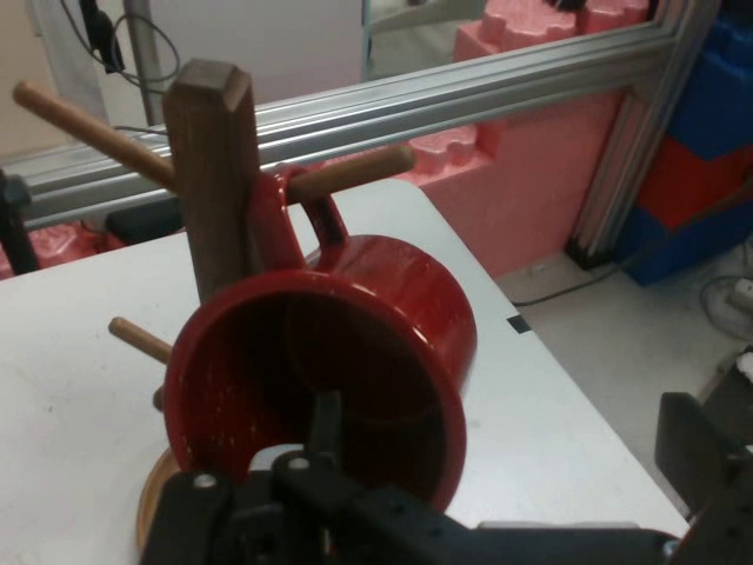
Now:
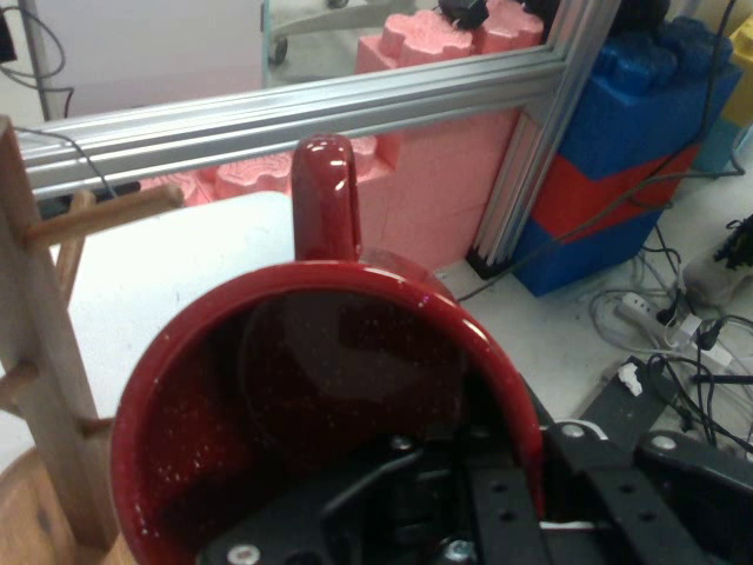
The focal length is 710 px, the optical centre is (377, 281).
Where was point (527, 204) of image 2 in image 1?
[632, 189]
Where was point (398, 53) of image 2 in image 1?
[499, 38]
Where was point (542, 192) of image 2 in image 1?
[649, 176]
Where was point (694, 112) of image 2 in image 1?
out of view
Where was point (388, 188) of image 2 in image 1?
[489, 179]
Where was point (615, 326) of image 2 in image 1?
[729, 315]
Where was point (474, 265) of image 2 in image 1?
[574, 256]
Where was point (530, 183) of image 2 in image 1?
[635, 167]
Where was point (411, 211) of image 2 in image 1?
[510, 201]
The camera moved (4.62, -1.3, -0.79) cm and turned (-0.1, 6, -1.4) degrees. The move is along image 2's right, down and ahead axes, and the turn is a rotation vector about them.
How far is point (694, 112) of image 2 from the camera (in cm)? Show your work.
In image 1: out of view, so can't triangulate
Estimated depth ≈ 128.5 cm
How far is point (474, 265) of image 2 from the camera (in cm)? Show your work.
In image 1: (574, 256)
Lens distortion: small
Corrected for the turn = (574, 256) rotated by (0.1, -6, 1.4) degrees = (496, 259)
Parallax in x = 496 - 474 = 22 px
Pixels from centre = 496 - 377 = 119 px
Depth = (focal length × move right - pixels from centre × move ahead) / parallax = (710 × 4.62 - 119 × (-0.79)) / 22 = (3280.2 - (-94.01)) / 22 = 3374.21 / 22 = 153.4 cm
